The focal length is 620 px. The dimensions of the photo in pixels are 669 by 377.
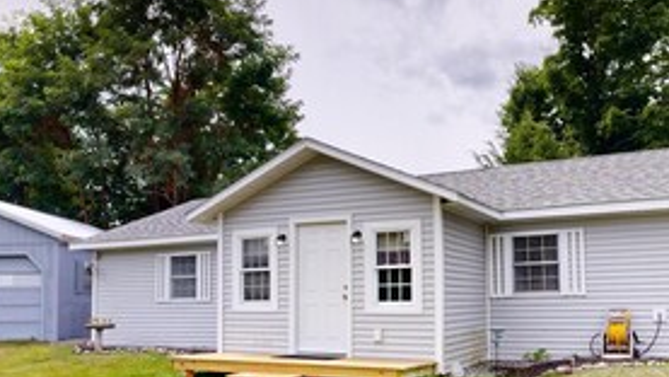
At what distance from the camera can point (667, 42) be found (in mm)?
23907

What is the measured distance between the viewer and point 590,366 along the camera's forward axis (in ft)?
28.0

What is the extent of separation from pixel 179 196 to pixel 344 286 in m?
16.2

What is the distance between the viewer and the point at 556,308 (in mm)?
9826

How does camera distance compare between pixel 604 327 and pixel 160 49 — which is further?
pixel 160 49

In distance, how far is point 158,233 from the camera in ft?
43.9

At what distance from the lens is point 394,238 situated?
349 inches

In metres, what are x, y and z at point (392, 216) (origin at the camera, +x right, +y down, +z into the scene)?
(0.82, 0.45, 8.85)

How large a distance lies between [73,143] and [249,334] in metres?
17.8

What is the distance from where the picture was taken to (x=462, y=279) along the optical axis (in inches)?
364

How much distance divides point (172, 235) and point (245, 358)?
4843 millimetres

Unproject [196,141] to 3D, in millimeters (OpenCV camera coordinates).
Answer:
(-5249, -1621, 24271)

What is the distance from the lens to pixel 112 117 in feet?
77.9

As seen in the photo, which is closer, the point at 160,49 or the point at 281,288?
the point at 281,288

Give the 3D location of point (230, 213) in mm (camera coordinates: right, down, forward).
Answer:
(-1684, 472, 10134)

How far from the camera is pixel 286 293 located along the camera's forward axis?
31.2ft

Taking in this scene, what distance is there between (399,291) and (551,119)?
19.1 m

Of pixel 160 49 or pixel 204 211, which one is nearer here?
pixel 204 211

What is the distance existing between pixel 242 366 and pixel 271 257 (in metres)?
1.86

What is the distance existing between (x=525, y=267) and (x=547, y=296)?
0.59 metres

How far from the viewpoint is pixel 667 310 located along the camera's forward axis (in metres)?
9.20
